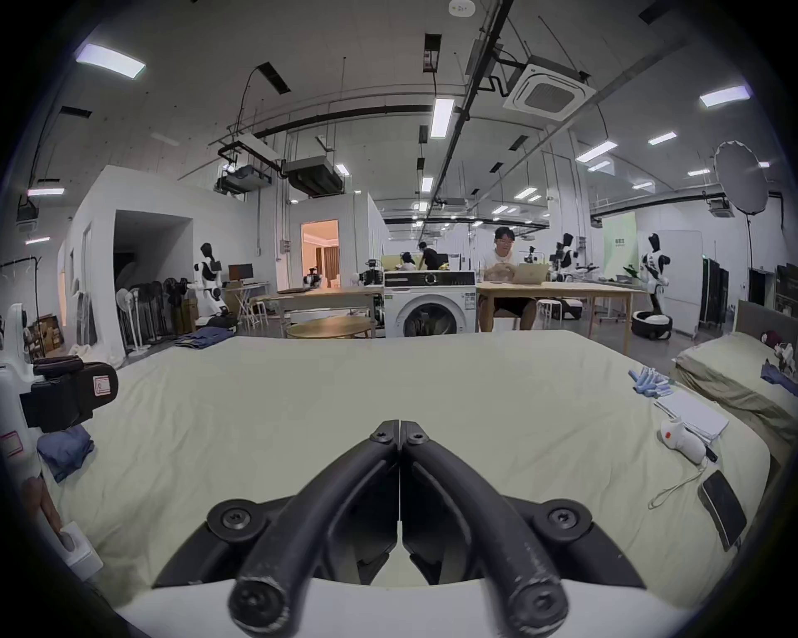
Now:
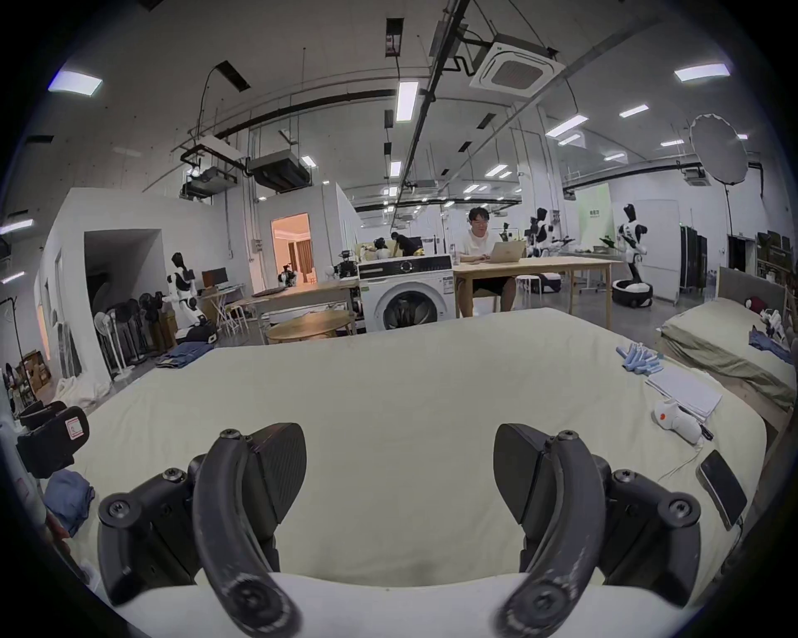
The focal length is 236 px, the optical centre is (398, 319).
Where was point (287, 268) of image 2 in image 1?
[313, 271]
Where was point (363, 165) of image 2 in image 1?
[395, 178]
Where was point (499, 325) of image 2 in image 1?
[516, 342]
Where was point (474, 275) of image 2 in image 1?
[496, 293]
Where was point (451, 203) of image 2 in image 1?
[480, 223]
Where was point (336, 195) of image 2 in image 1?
[367, 205]
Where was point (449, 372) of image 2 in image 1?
[464, 380]
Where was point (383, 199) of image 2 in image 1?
[413, 213]
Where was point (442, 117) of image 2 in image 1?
[475, 136]
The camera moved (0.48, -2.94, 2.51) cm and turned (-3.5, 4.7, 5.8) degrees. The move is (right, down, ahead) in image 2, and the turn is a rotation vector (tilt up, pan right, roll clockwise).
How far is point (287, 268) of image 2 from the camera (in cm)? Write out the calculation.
In image 1: (313, 271)
Lens distortion: too large to triangulate
Depth by eye ~ 344.4 cm
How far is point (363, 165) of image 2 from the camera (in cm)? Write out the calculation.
In image 1: (395, 178)
Lens distortion: too large to triangulate
Depth by eye ~ 769.9 cm
